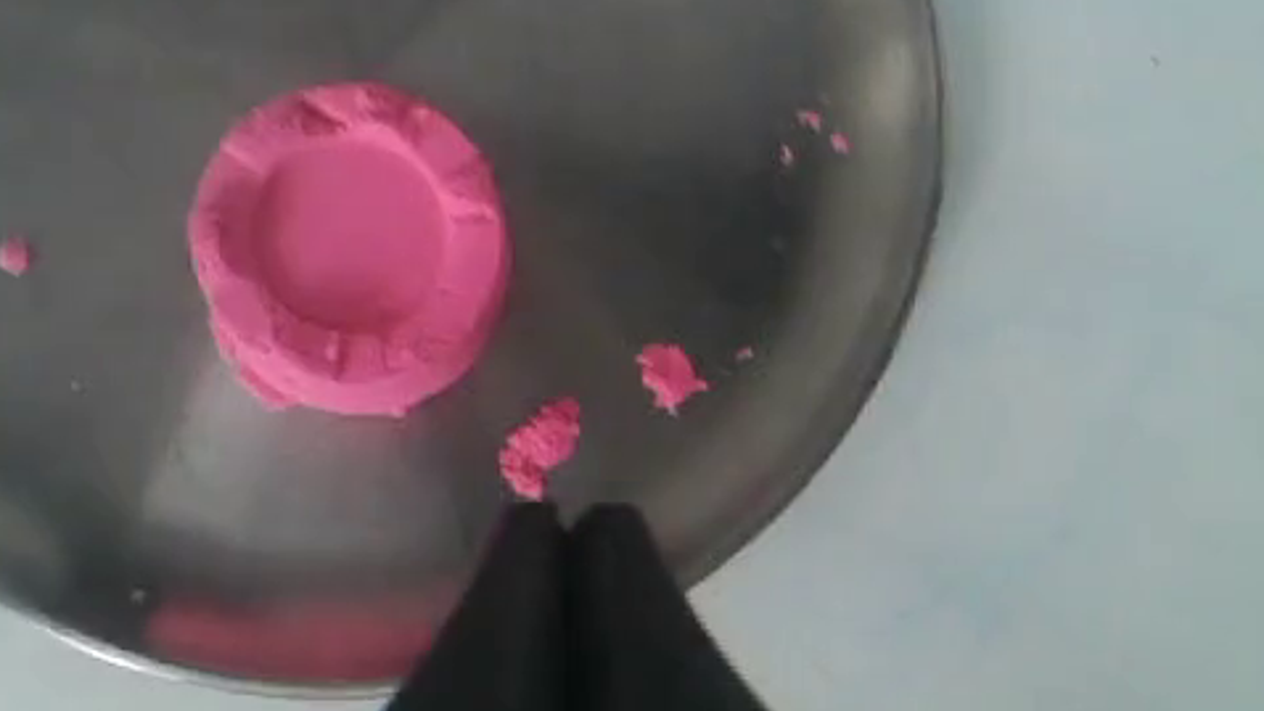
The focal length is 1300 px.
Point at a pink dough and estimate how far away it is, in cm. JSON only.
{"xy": [350, 244], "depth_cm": 25.8}
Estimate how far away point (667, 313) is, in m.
0.285
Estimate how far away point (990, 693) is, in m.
0.271
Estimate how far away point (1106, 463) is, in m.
0.283
